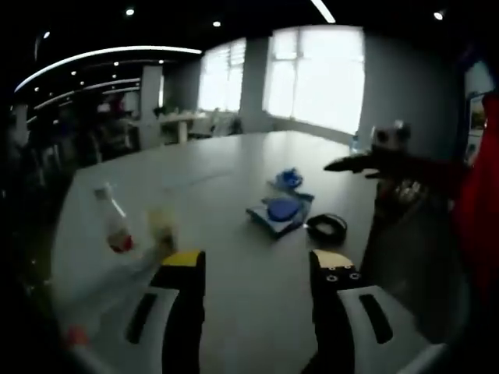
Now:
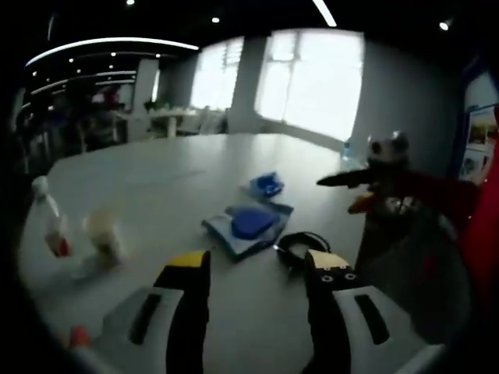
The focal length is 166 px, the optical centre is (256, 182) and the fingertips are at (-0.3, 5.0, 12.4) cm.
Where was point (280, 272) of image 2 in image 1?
[310, 246]
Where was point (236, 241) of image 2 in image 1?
[274, 223]
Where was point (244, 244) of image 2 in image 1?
[280, 225]
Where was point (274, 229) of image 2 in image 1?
[301, 213]
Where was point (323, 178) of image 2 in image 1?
[329, 165]
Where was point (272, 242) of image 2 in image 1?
[301, 223]
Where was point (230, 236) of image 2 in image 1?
[268, 220]
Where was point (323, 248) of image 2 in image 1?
[342, 226]
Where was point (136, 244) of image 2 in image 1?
[189, 235]
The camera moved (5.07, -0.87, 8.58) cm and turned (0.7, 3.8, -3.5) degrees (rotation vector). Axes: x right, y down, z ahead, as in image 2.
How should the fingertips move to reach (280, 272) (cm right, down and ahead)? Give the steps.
In image 1: (310, 246)
Lens distortion: too large to triangulate
Depth ≈ 26.5 cm
Right of the camera ≈ 4.3 cm
Down from the camera ≈ 16.1 cm
Offset = (right, down, depth) - fingertips = (4.3, 16.1, 26.5) - (-0.3, 5.0, 12.4) = (4.6, 11.1, 14.1) cm
Would the fingertips close on that exact spot? no
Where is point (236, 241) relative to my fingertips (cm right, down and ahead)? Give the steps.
In image 1: (274, 223)
Lens distortion: too large to triangulate
Depth ≈ 31.0 cm
Right of the camera ≈ -3.9 cm
Down from the camera ≈ 11.5 cm
Offset = (right, down, depth) - fingertips = (-3.9, 11.5, 31.0) - (-0.3, 5.0, 12.4) = (-3.6, 6.5, 18.6) cm
Would the fingertips close on that exact spot? no
